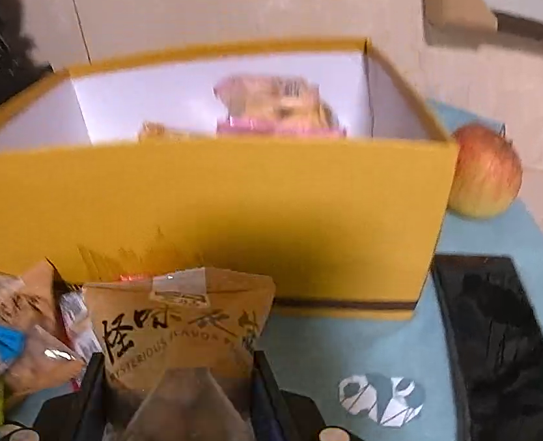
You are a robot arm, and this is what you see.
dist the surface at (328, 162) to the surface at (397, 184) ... 3.5 centimetres.
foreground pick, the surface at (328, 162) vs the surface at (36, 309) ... The surface at (328, 162).
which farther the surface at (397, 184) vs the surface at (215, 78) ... The surface at (215, 78).
